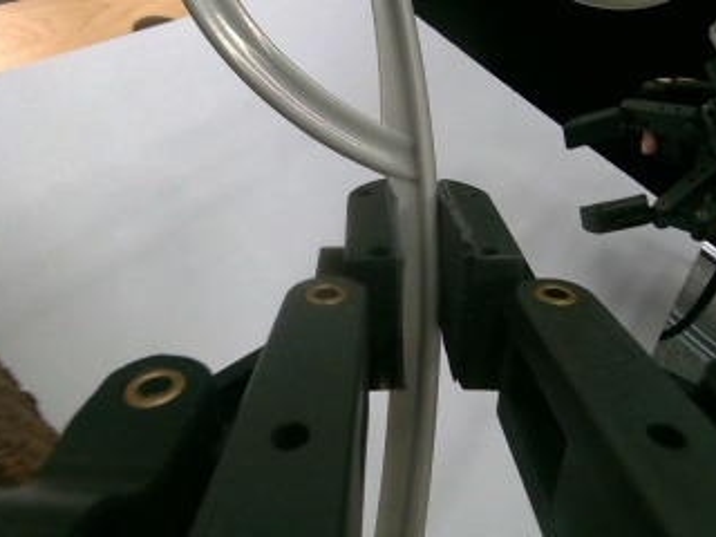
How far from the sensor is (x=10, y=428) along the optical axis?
234 mm

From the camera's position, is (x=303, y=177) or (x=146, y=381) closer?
(x=146, y=381)

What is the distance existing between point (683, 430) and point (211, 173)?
1.161 ft

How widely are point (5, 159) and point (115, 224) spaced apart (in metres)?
0.083

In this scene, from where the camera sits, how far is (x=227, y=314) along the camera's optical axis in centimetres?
30.7

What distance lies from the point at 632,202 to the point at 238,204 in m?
0.265

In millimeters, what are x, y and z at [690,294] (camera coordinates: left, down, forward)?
(-937, 73, 1307)

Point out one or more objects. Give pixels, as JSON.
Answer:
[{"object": "clothes hanger", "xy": [406, 101]}]

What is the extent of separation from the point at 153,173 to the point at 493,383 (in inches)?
12.70

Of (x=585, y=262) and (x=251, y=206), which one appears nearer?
(x=251, y=206)

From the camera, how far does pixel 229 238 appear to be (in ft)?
1.105

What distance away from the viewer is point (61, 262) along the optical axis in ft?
0.983

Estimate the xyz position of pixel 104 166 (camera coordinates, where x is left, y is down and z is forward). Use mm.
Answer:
(173, -70, 342)

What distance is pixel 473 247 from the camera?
0.271 ft

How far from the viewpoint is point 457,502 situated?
28.0cm

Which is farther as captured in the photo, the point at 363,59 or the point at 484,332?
the point at 363,59

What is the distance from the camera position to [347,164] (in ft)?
1.319

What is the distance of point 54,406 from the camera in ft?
0.848
